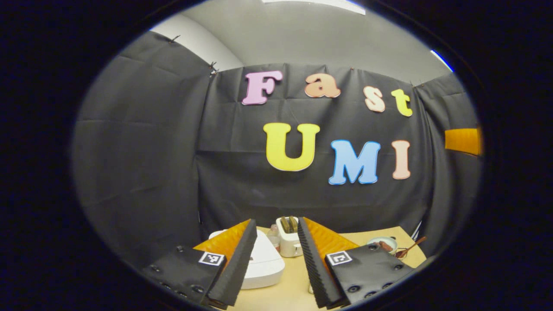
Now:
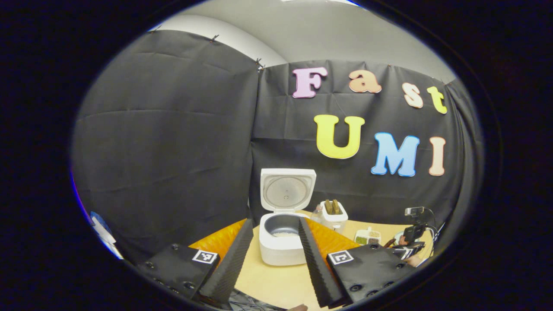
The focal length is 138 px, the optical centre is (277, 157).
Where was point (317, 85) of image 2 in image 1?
[269, 90]
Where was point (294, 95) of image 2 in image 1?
[244, 101]
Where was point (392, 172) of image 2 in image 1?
[352, 180]
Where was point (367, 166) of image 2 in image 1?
[324, 176]
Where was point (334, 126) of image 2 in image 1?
[286, 135]
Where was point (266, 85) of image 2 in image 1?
[216, 91]
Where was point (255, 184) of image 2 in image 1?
[203, 202]
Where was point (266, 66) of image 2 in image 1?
[220, 70]
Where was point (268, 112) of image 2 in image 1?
[214, 120]
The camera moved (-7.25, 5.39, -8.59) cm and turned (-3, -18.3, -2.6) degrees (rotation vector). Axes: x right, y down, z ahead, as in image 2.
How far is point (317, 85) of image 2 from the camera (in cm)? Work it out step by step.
Same point in image 1: (269, 90)
Lens distortion: too large to triangulate
Estimated depth: about 95.5 cm
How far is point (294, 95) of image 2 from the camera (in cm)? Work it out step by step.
Same point in image 1: (244, 101)
Lens distortion: too large to triangulate
Estimated depth: about 106.2 cm
